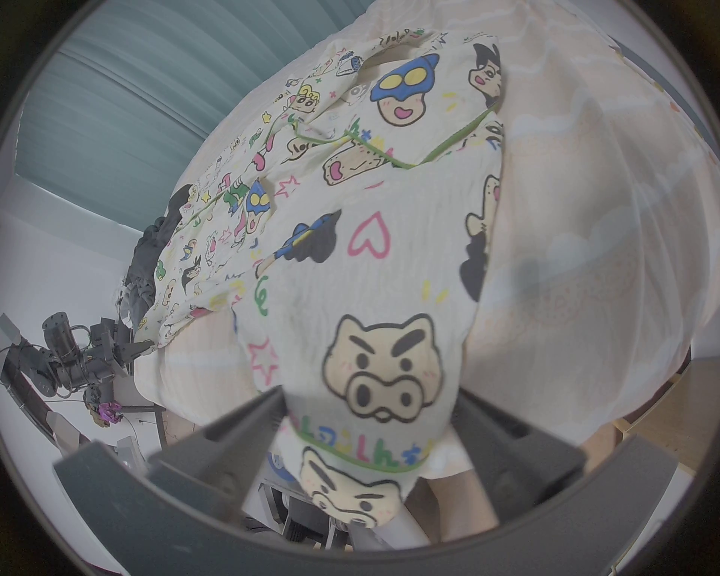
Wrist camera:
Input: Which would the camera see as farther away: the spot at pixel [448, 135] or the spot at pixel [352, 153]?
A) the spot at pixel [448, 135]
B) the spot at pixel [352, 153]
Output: B
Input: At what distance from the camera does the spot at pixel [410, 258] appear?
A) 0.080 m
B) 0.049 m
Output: A
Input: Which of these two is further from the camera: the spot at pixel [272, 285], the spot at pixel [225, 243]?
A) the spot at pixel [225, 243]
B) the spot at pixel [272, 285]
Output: A
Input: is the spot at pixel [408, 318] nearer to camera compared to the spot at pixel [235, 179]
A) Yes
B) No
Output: A
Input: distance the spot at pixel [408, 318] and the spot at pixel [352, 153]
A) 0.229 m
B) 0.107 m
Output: B
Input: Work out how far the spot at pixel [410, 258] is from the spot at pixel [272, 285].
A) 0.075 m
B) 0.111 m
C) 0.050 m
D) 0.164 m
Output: A
